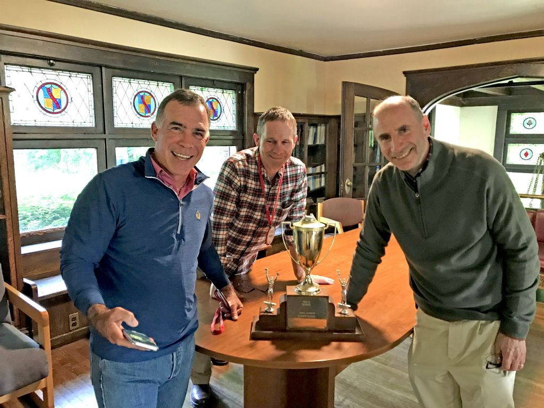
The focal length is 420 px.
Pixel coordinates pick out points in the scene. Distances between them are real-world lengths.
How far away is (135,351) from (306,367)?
1.73 ft

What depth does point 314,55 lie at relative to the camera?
514cm

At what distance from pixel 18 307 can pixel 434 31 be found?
4.03 metres

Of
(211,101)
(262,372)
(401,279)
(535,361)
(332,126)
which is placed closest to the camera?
(262,372)

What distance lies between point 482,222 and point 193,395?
1.85m

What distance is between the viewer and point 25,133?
2932 mm

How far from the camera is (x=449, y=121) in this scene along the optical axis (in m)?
7.90

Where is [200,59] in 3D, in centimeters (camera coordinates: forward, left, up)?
(388, 66, 134)

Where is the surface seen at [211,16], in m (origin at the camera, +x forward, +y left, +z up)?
(3.44, 0.50, 1.55)

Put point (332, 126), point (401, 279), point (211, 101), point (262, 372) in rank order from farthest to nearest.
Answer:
1. point (332, 126)
2. point (211, 101)
3. point (401, 279)
4. point (262, 372)

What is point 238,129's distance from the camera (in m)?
4.46

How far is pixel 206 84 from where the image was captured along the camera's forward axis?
4.09m

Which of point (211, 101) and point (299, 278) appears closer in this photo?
point (299, 278)

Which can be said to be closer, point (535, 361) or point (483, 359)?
point (483, 359)

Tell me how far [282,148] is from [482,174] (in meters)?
0.86

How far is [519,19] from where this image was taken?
3.53 meters

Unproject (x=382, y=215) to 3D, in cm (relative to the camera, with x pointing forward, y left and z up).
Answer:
(169, -45, -5)

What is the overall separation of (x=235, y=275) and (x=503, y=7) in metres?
2.90

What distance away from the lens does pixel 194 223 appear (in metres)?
1.38

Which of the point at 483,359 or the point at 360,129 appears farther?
the point at 360,129

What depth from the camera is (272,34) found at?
4090 millimetres

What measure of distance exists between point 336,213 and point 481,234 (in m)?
2.36

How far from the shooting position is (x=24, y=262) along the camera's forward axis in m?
2.95
